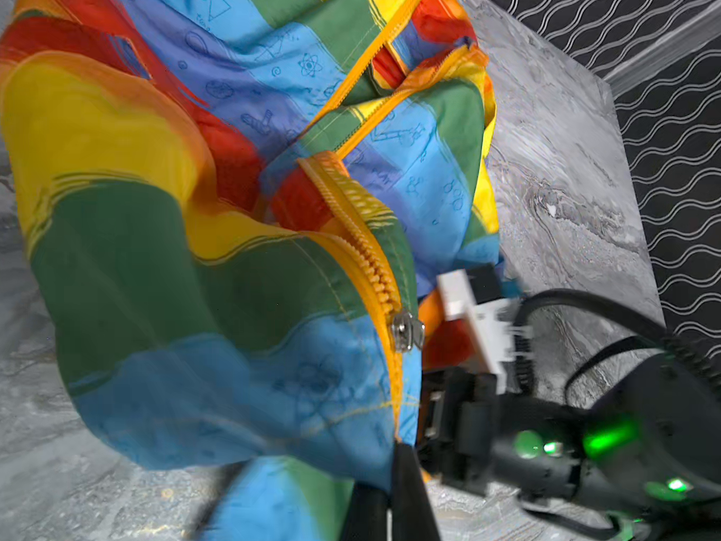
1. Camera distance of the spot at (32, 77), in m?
In this image, the depth of the spot at (32, 77) is roughly 0.16m.
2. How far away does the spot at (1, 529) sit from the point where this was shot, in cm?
The camera sees the spot at (1, 529) at a depth of 19cm.
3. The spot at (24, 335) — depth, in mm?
The distance between the lens and the spot at (24, 335) is 207mm.
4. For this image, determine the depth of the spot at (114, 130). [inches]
The camera sees the spot at (114, 130) at a depth of 6in.
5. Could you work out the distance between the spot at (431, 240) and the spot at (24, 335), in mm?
Measured point to point, the spot at (431, 240) and the spot at (24, 335) are 257mm apart.
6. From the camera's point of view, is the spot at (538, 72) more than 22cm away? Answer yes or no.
yes
